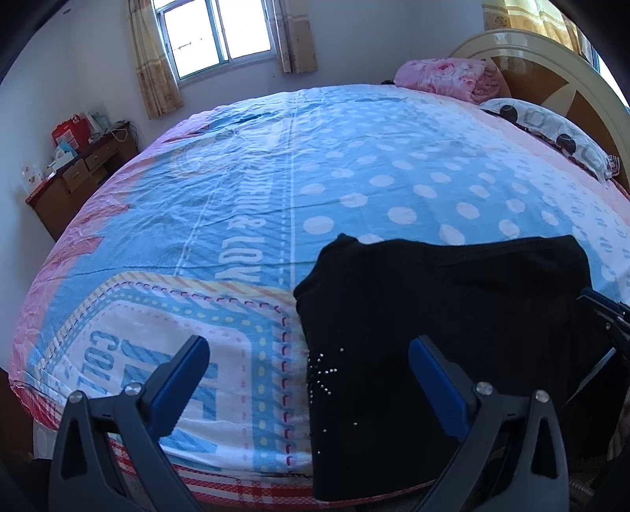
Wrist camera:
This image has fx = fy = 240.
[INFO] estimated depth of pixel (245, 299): 19.5 cm
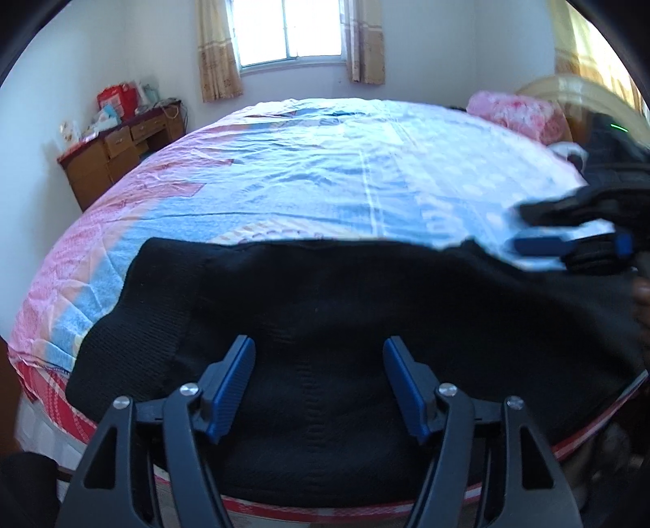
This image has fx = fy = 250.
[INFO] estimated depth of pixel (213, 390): 7.1 cm
